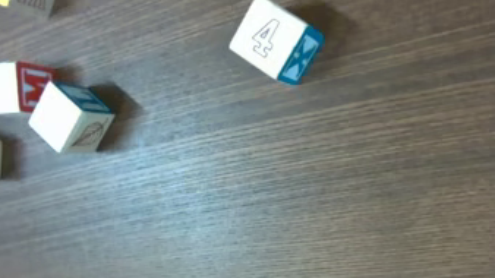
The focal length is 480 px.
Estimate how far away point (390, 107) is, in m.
0.242
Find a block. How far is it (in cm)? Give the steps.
Pixel: (277, 43)
Endpoints: (242, 21), (311, 63)
Apparent size = sqrt((311 - 242)^2 + (63 - 21)^2) = 81 px
Actual size: about 4.0 cm
Depth = focal length * actual size / apparent size = 480 * 4.0 / 81 = 23.7 cm
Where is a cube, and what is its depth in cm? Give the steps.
Pixel: (72, 117)
Endpoints: (53, 148), (87, 89)
Apparent size = sqrt((87 - 53)^2 + (148 - 89)^2) = 68 px
Actual size: about 4.1 cm
Depth = focal length * actual size / apparent size = 480 * 4.1 / 68 = 28.9 cm
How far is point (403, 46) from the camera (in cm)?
23.7
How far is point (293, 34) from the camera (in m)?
0.223
